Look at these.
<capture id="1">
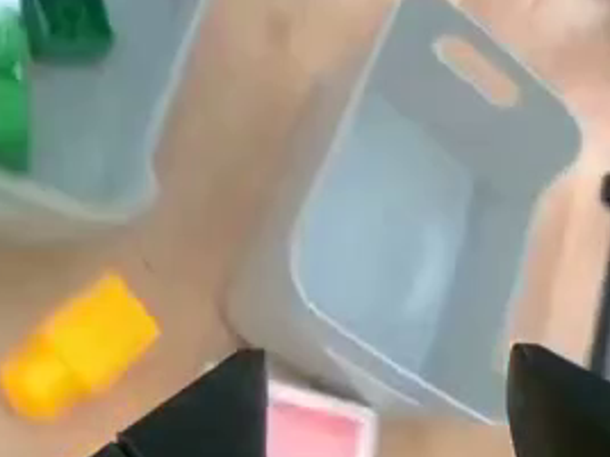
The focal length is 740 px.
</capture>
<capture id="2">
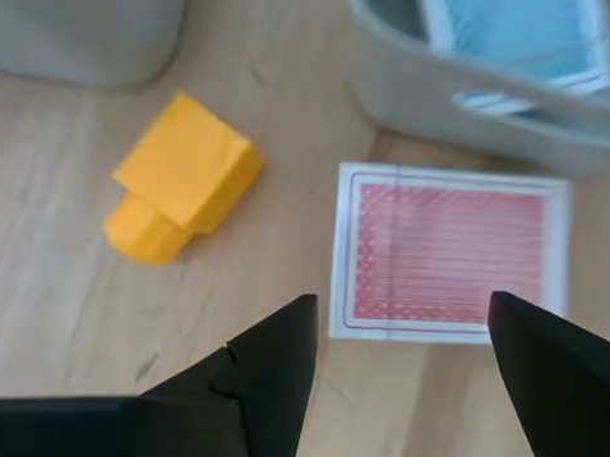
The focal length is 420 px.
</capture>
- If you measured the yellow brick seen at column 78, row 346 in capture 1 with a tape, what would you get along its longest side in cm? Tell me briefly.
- Probably 6.2 cm.
